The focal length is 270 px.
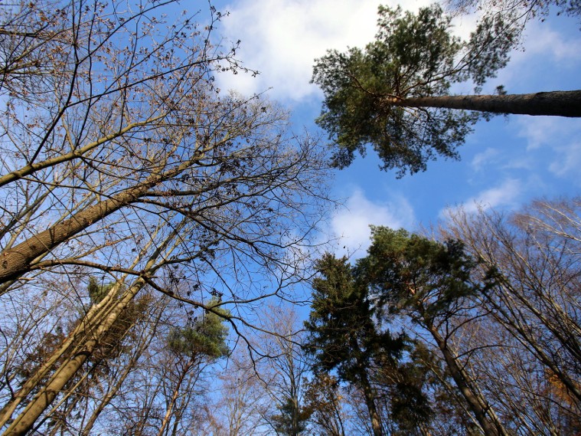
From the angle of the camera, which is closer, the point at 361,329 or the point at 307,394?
the point at 361,329

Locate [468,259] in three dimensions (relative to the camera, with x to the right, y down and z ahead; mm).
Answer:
(5692, 1324, 9041)

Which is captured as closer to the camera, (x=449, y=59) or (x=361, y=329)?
(x=361, y=329)

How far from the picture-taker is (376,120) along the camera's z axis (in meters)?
8.53

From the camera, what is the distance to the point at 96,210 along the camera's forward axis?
10.2 feet

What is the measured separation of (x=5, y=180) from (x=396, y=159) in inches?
368

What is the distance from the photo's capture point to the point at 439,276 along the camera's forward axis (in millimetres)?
9755

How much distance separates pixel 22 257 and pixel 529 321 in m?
13.5

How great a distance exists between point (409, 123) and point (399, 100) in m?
1.02

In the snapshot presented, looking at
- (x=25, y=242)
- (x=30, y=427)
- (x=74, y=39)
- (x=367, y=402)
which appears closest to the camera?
(x=74, y=39)

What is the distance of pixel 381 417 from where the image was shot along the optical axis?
14922 mm

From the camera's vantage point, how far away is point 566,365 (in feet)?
27.3

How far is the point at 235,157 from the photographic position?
10.2 ft

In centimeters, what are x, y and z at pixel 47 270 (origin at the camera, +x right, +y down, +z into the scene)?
(-207, 45, 221)

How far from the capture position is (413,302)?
31.9 feet

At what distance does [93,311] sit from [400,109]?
31.0ft

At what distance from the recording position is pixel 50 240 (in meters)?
2.67

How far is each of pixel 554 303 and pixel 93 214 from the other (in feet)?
37.0

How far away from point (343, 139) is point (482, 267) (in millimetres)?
6918

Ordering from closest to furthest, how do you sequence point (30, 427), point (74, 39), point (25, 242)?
1. point (74, 39)
2. point (25, 242)
3. point (30, 427)

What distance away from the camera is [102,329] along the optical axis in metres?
3.98

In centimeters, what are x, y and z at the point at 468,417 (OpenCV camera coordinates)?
(710, 796, 1127)

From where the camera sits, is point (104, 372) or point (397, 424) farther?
point (397, 424)
